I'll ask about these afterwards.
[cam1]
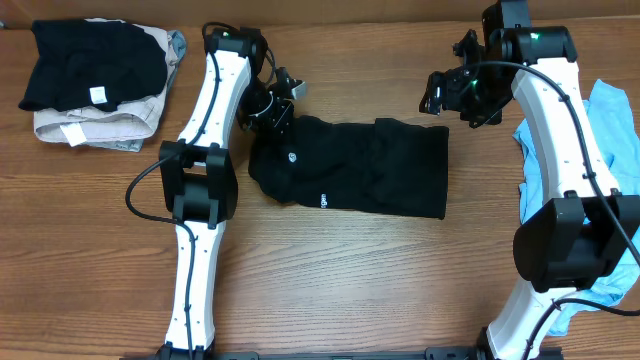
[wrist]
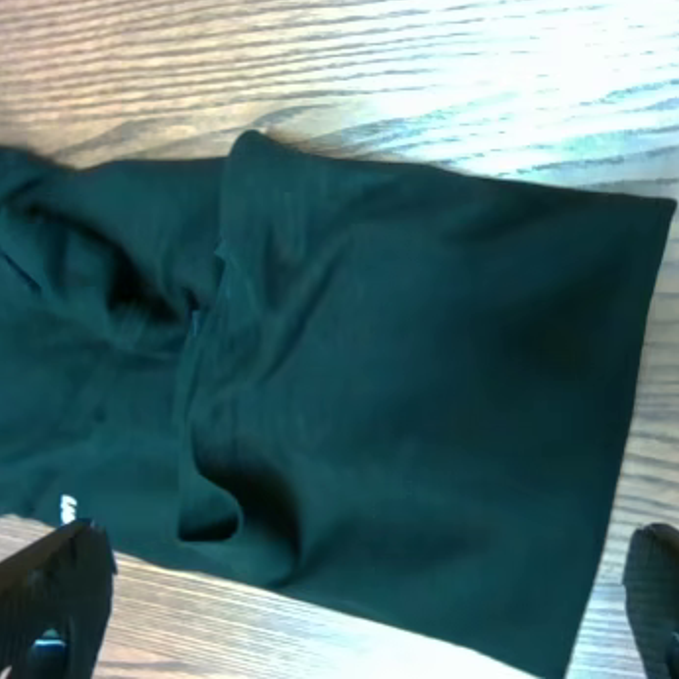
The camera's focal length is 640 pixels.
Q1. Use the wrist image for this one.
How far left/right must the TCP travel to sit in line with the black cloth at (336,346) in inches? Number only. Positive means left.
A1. 0.5

